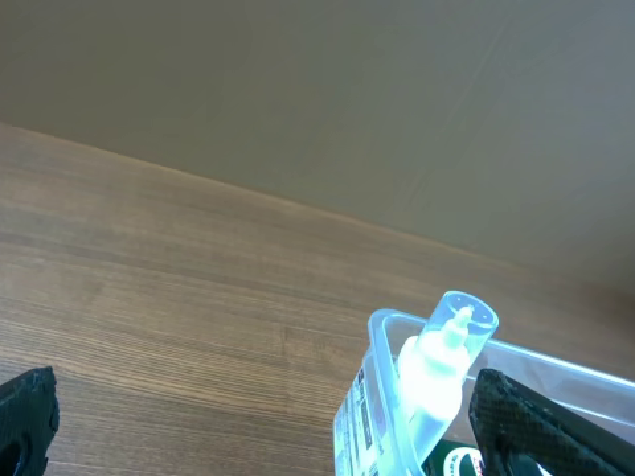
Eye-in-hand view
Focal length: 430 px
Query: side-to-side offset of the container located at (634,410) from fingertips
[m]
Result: right by 0.269 m
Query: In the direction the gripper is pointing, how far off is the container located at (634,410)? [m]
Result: 0.155 m
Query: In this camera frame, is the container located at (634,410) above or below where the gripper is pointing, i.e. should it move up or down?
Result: down
